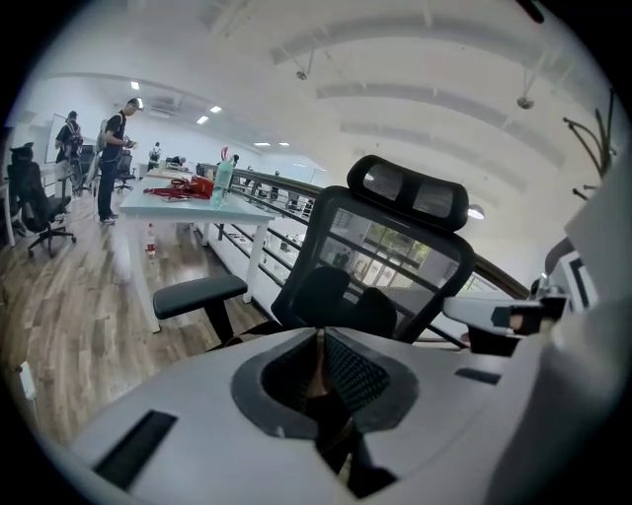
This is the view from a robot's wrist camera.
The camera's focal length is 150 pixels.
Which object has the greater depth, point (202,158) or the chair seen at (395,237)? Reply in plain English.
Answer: When point (202,158) and the chair seen at (395,237) are compared by camera distance, the farther is point (202,158).
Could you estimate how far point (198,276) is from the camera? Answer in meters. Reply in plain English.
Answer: Measured from the camera, point (198,276) is 1.181 meters away.
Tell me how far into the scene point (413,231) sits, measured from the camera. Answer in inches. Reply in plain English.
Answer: Point (413,231) has a depth from the camera of 14.9 inches.
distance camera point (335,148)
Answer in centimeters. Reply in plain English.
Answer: The depth of point (335,148) is 433.0 centimeters.
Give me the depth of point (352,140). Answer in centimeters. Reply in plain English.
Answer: Point (352,140) appears at a camera distance of 403.8 centimeters.
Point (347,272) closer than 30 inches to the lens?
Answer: Yes.
